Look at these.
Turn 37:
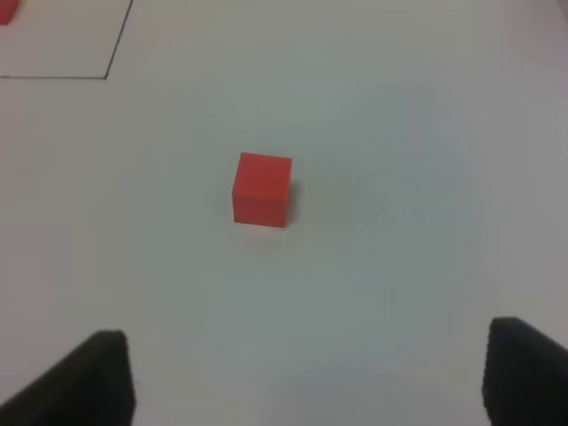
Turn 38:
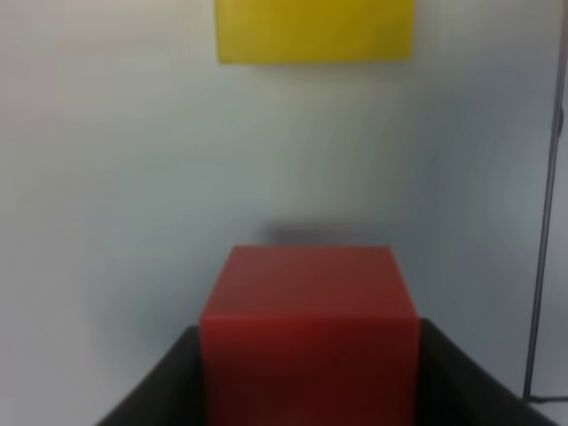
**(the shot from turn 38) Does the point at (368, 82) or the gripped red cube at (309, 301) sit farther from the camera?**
the point at (368, 82)

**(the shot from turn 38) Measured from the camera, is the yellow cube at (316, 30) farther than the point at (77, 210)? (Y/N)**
N

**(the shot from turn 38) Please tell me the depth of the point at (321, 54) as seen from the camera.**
around 11.4cm

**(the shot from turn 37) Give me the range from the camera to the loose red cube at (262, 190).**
around 38.4cm

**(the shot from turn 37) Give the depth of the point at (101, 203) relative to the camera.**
around 42.8cm

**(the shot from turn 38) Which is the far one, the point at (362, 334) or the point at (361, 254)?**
the point at (361, 254)

